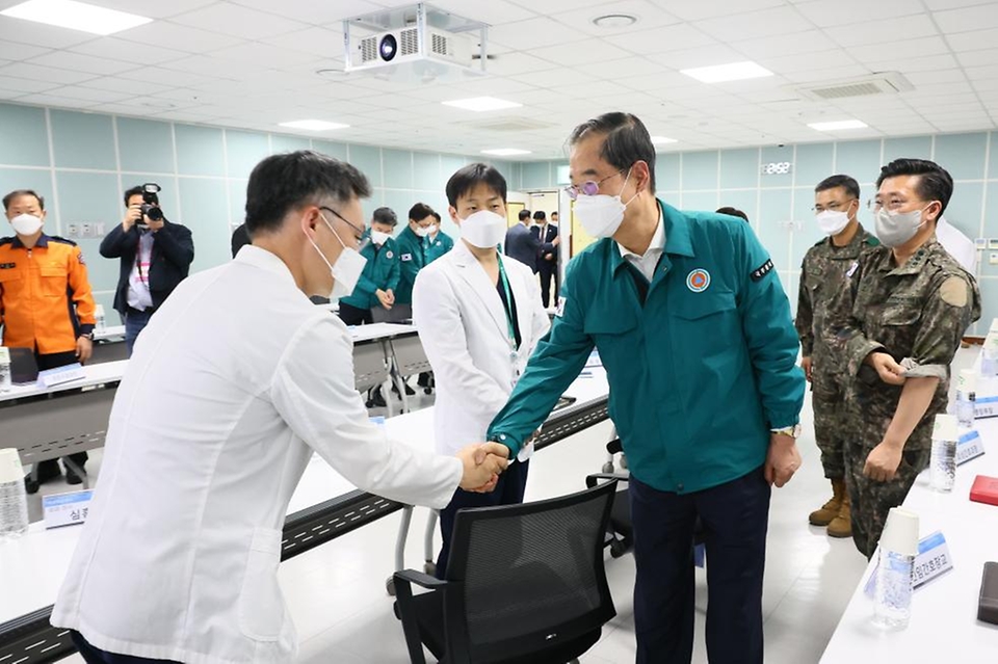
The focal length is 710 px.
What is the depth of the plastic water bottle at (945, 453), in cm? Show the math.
Endpoints: (947, 413), (940, 492)
Actual size ≈ 21.5 cm
Size in the image = √((947 - 940)² + (492 - 413)²) = 79 px
Depth = focal length · actual size / size in the image = 710 · 21.5 / 79 = 193.2 cm
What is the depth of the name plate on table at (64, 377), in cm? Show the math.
Endpoints: (36, 382), (85, 370)
Actual size ≈ 26.8 cm
Size in the image = √((85 - 36)² + (382 - 370)²) = 50 px
Depth = focal length · actual size / size in the image = 710 · 26.8 / 50 = 380.6 cm
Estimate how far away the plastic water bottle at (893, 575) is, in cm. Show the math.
Endpoints: (902, 508), (888, 628)
Actual size ≈ 22.8 cm
Size in the image = √((902 - 888)² + (628 - 508)²) = 121 px
Depth = focal length · actual size / size in the image = 710 · 22.8 / 121 = 133.8 cm
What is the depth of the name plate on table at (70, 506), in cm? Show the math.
Endpoints: (42, 506), (92, 498)
Actual size ≈ 14.2 cm
Size in the image = √((92 - 42)² + (506 - 498)²) = 51 px
Depth = focal length · actual size / size in the image = 710 · 14.2 / 51 = 197.7 cm
